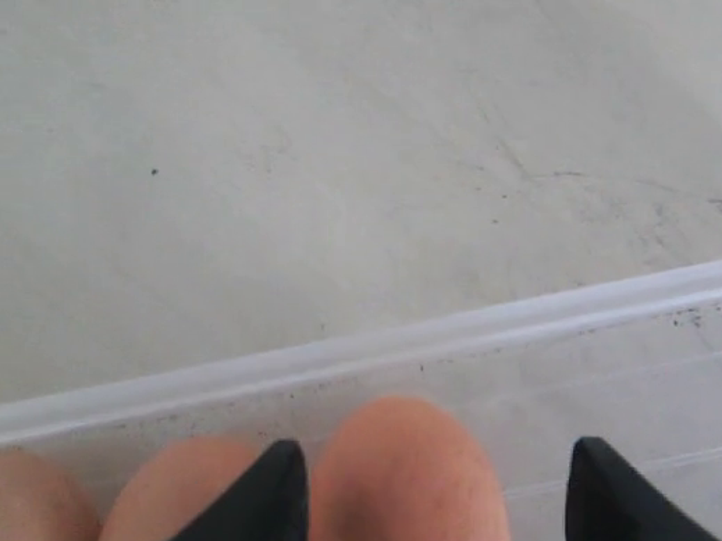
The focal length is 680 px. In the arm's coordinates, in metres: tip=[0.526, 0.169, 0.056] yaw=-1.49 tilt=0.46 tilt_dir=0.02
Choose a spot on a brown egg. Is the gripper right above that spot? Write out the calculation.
Brown egg: at (409, 534)
Spot straight below the gripper: (437, 478)
Gap right in the image ≈ -0.005 m
Gap up in the image ≈ -0.010 m
Image right, in the arm's axes = (cos(yaw), sin(yaw)) = (cos(-1.49), sin(-1.49)) = (0.081, -0.997)
Image up, in the arm's axes = (-sin(yaw), cos(yaw)) = (0.997, 0.081)
Move = gap right * image right + gap up * image up = -0.005 * (0.081, -0.997) + (-0.010) * (0.997, 0.081) = (-0.010, 0.004) m
Goal = tip + move = (0.526, 0.169) + (-0.010, 0.004) = (0.516, 0.173) m
Distance to move = sqrt((-0.010)^2 + 0.004^2) = 0.011 m
Lined up (within 0.02 m)? 0.011 < 0.02, so yes
